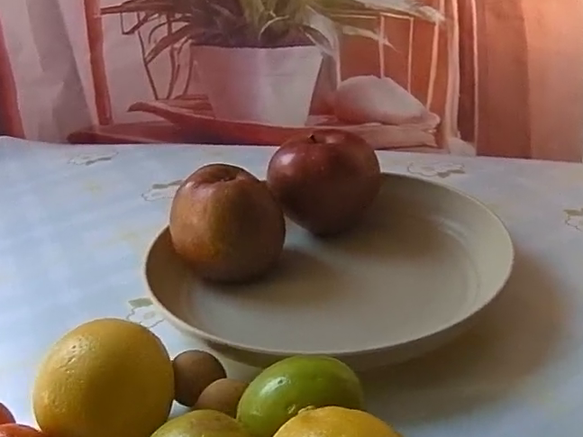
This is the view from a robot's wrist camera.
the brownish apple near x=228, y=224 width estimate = 0.062 metres.
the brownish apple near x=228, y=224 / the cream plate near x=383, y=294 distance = 0.088 metres.
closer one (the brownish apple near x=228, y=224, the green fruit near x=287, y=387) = The green fruit.
